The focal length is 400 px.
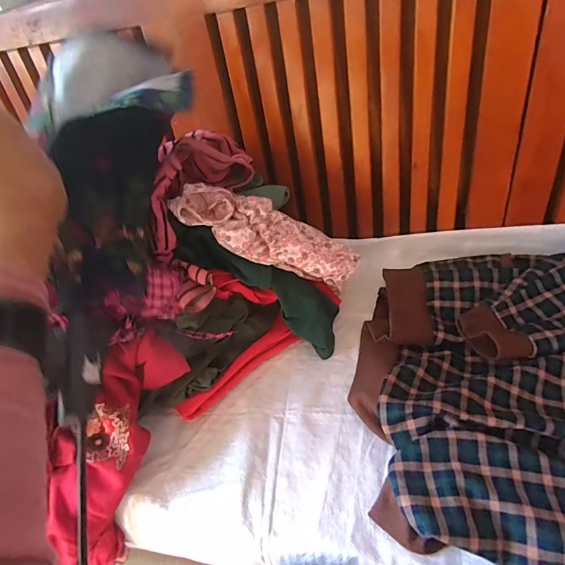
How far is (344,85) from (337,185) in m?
0.156

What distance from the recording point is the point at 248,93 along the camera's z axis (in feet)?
2.071

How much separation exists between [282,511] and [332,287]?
32.1 cm

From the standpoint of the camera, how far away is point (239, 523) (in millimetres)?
458

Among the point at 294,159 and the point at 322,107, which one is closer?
the point at 322,107

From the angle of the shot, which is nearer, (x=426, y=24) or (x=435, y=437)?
(x=435, y=437)

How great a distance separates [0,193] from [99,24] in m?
0.507

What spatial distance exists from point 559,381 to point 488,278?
180mm

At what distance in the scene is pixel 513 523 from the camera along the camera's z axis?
0.385 meters

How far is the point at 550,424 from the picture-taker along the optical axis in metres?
0.435

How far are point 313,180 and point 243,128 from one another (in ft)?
0.470

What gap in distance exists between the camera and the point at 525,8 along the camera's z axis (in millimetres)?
484

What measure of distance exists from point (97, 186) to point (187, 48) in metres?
0.287

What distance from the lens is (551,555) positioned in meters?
0.367

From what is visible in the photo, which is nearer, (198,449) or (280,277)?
(198,449)

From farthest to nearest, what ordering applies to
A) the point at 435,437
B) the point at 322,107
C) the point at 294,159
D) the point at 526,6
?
1. the point at 294,159
2. the point at 322,107
3. the point at 526,6
4. the point at 435,437

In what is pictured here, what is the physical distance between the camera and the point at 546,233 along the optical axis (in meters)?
0.636

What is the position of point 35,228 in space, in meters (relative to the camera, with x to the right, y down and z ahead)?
(-0.168, -0.037, 0.275)

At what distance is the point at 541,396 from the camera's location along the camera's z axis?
0.484 m

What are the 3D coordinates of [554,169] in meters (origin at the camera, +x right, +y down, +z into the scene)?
(0.392, -0.163, 0.580)

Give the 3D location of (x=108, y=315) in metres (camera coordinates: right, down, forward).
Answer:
(-0.225, 0.043, 0.522)

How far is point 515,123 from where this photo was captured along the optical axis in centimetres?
55.9

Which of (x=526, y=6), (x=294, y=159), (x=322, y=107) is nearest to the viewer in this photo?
(x=526, y=6)
